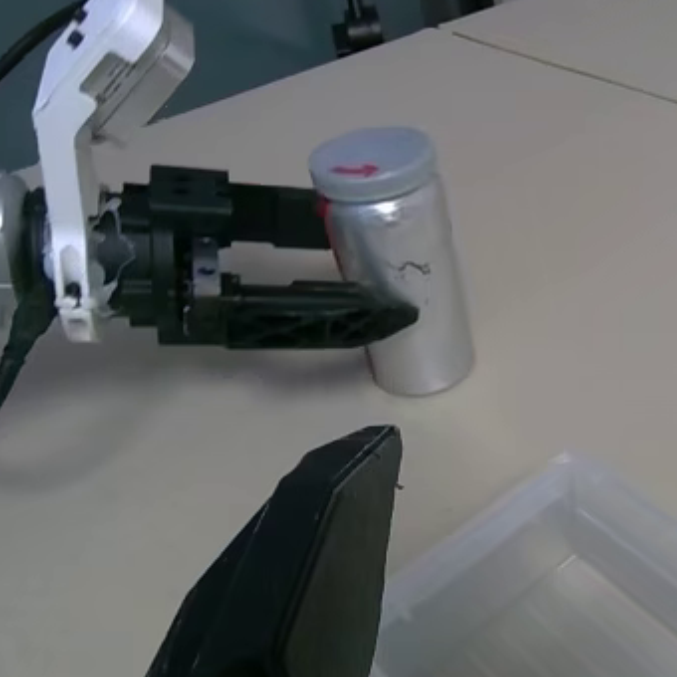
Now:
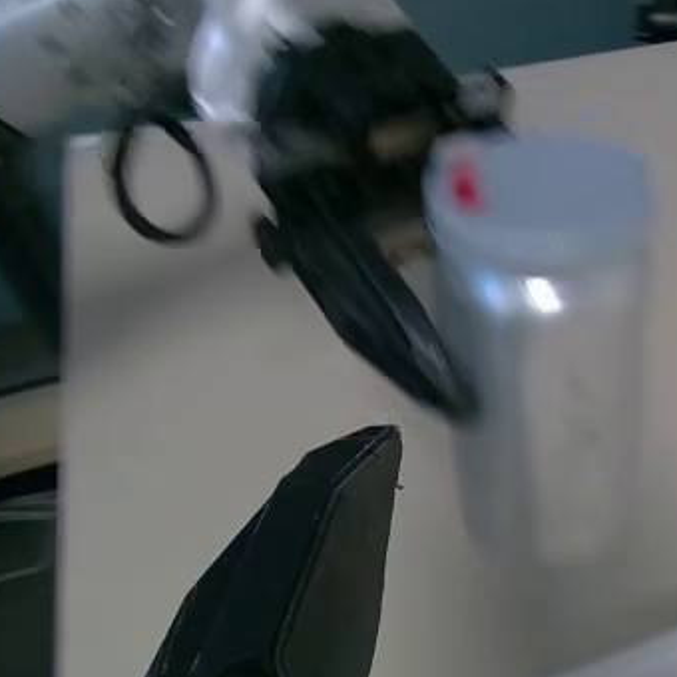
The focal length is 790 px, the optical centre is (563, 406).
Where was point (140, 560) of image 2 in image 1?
out of view
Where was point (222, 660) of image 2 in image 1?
on the gripper
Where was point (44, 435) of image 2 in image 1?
out of view
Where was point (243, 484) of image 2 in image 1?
[1, 547]
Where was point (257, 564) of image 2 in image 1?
on the gripper
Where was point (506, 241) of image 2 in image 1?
moved
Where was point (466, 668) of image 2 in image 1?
hidden
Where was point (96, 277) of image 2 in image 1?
out of view
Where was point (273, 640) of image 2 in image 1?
on the gripper
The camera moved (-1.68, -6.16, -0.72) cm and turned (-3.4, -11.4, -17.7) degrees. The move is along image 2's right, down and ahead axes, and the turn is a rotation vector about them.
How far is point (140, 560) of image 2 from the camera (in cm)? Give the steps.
In image 1: out of view, so can't triangulate
Depth by eye ≈ 33.8 cm
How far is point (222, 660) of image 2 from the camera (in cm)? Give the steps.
In image 1: it moves with the camera, so can't triangulate
Depth by eye ≈ 7.6 cm
